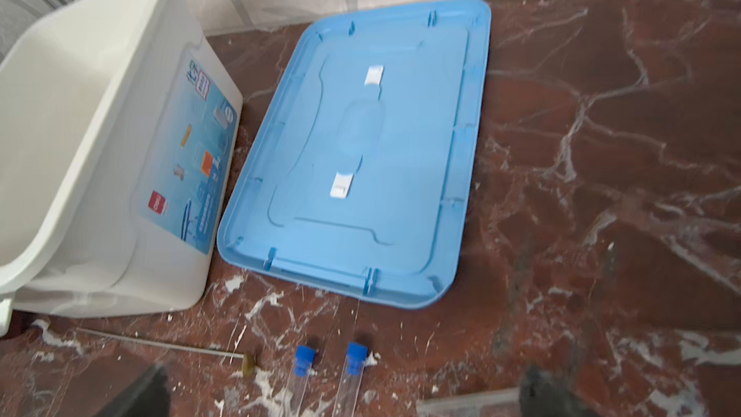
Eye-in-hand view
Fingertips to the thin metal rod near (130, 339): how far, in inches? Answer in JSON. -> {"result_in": 14.3}
